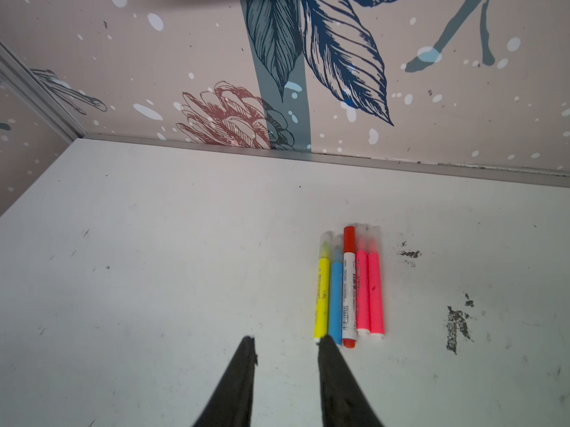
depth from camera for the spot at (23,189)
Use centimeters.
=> 57.5 cm from the camera.
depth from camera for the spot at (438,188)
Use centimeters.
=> 37.1 cm from the camera.
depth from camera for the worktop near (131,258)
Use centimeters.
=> 39.3 cm from the camera.
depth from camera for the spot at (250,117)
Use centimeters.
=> 46.5 cm from the camera.
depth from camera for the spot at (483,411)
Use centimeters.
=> 23.5 cm from the camera.
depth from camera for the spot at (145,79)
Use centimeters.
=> 46.4 cm from the camera.
